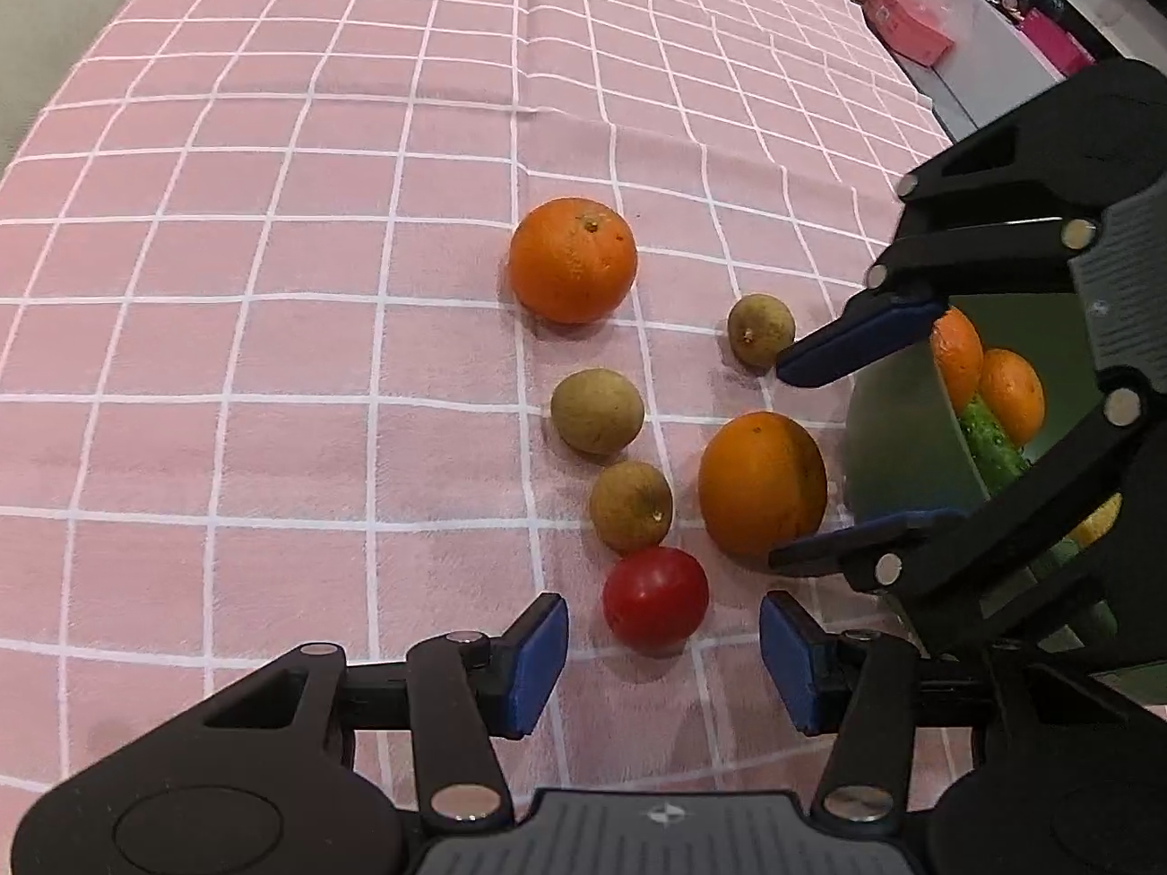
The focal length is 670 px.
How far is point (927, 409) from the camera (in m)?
0.167
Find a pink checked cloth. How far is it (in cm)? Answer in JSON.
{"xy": [250, 382], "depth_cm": 17.2}
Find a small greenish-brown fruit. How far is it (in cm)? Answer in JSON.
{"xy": [628, 503], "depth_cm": 18.5}
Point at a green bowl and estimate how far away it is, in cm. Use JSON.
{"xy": [903, 446], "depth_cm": 17.6}
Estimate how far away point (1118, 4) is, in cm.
127.7
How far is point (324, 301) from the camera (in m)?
0.193
